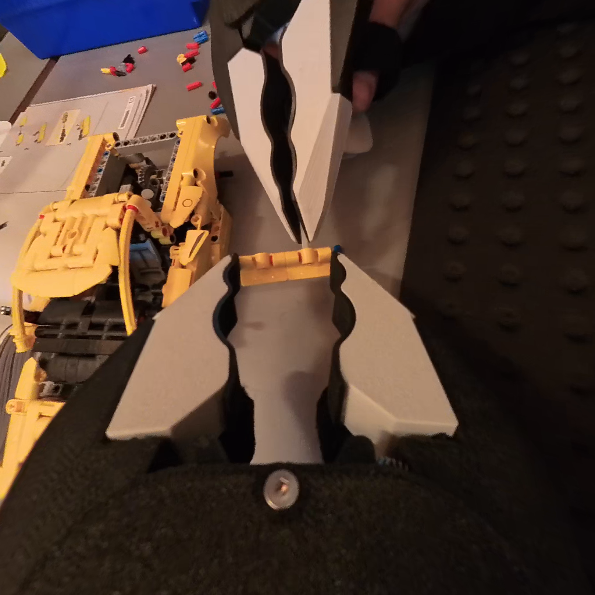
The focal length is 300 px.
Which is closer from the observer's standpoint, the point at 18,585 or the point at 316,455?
the point at 18,585

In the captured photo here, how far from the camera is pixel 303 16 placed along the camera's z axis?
0.119m

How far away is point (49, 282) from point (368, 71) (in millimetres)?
189

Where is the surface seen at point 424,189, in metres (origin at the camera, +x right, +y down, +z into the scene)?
(0.077, -0.066, 0.180)

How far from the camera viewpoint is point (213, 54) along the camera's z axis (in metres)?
0.155

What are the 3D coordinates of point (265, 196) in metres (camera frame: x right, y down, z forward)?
(-0.025, -0.078, 0.224)

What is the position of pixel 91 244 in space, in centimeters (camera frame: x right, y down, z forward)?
(-11.0, -2.8, 15.3)

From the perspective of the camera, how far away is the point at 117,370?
75 millimetres

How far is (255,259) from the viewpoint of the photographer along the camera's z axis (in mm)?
145

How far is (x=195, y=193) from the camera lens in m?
0.179

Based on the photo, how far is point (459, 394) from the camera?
0.072 meters

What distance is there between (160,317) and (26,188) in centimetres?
32.5

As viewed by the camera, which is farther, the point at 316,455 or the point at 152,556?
the point at 316,455

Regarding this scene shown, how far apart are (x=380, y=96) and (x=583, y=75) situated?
12.4 centimetres

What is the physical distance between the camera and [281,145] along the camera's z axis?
145 millimetres

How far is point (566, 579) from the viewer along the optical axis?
0.154 ft

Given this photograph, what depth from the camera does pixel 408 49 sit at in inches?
7.49

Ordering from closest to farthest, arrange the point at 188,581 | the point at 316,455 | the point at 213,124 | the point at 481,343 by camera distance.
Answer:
the point at 188,581 < the point at 481,343 < the point at 316,455 < the point at 213,124

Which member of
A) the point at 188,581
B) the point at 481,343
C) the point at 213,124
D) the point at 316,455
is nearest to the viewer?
the point at 188,581

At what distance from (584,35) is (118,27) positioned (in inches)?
17.83

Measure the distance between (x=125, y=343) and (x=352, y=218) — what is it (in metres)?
0.160

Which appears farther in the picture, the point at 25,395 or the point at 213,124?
the point at 213,124

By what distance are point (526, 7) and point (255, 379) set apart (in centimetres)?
28.1
